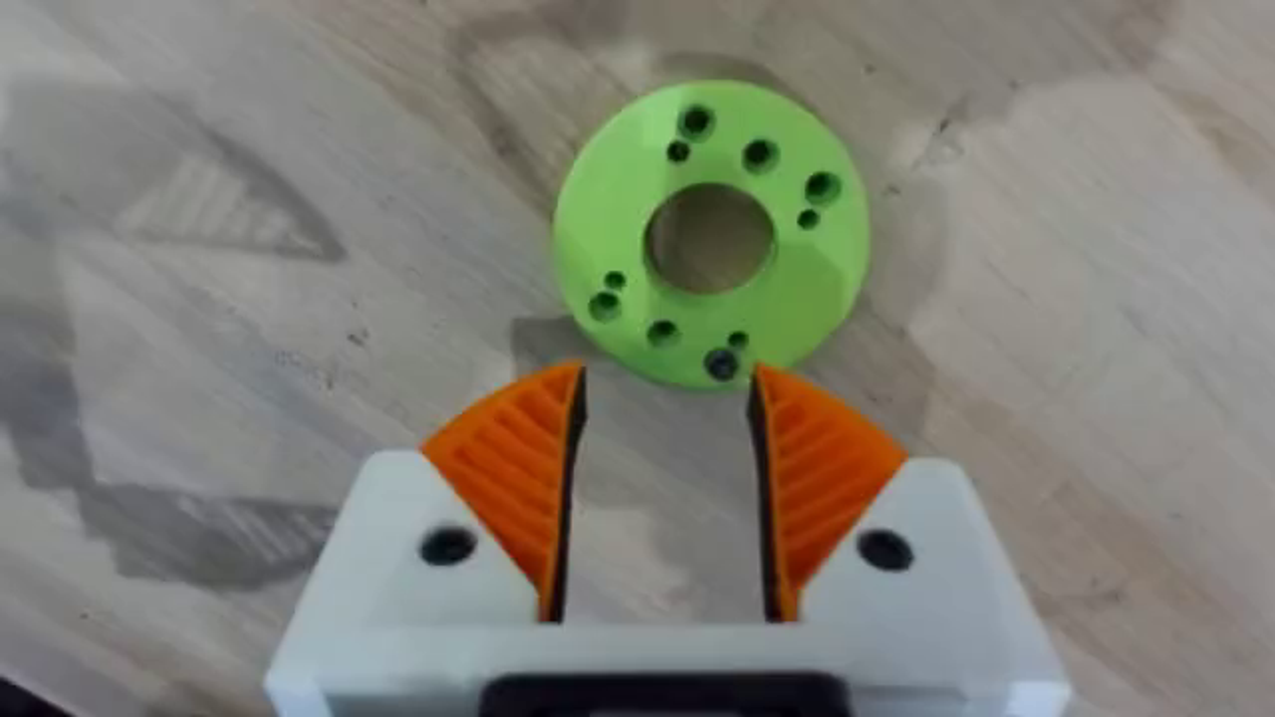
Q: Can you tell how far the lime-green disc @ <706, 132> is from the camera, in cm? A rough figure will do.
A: around 20 centimetres
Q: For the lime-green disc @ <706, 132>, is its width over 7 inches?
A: no
